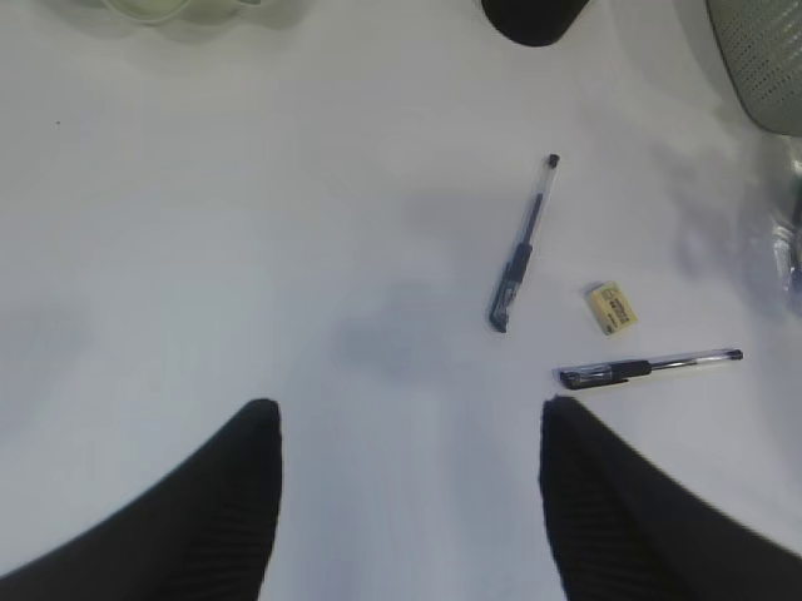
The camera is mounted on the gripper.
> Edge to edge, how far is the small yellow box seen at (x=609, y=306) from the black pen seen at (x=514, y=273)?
4.8 centimetres.
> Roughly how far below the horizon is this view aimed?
66°.
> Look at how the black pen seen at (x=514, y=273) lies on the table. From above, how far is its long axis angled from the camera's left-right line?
68°.
